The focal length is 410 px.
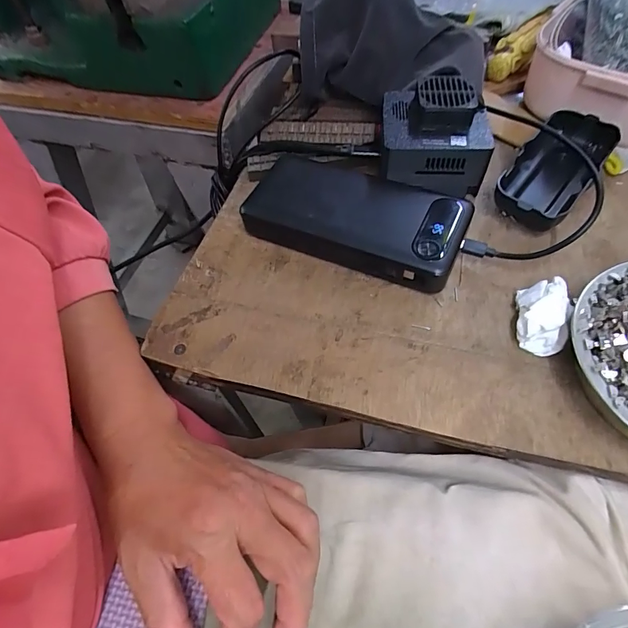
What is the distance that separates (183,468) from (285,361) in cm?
8.3

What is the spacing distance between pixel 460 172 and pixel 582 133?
10.8cm

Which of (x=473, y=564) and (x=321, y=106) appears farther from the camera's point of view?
(x=321, y=106)

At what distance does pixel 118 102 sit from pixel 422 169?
0.409 meters

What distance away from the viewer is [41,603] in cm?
16.2

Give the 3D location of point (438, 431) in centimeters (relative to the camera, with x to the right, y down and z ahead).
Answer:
(6.9, 6.5, 22.3)

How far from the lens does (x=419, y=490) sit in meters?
0.238

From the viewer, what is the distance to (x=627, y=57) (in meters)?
0.293

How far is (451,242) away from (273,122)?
7.69 inches

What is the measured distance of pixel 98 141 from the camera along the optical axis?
54.8 cm

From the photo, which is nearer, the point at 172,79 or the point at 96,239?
the point at 96,239

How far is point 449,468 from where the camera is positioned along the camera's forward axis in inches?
10.48

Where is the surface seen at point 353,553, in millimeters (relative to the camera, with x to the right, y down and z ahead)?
(21, 128, 217)

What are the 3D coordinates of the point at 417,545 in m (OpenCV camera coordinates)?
(0.056, 0.125, 0.217)

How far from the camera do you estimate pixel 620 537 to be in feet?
0.694

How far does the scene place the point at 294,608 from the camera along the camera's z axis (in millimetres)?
184

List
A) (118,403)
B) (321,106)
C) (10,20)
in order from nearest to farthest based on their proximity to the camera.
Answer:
(118,403) → (321,106) → (10,20)

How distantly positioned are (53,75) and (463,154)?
1.779 feet

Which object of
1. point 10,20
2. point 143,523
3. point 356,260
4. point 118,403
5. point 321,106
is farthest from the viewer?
point 10,20

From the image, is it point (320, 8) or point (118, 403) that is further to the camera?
point (320, 8)

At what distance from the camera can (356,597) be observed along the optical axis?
205mm

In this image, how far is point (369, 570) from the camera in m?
0.211

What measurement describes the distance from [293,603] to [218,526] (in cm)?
4.9
